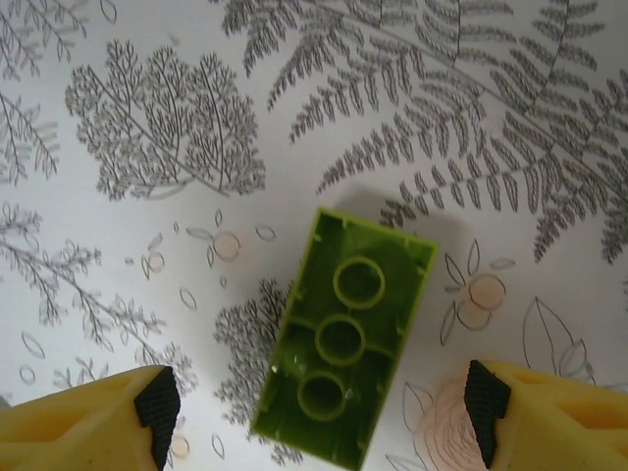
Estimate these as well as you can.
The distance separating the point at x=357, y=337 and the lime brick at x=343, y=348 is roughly 5 millimeters.
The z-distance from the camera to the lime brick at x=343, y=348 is 102 millimeters.
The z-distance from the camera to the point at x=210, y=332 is 127 millimeters.
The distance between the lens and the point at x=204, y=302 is 127 millimeters.
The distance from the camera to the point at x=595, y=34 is 106 millimeters.
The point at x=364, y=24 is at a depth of 114 millimeters.
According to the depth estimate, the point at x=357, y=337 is 103 millimeters from the camera.
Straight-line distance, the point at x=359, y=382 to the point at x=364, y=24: 104 millimeters.
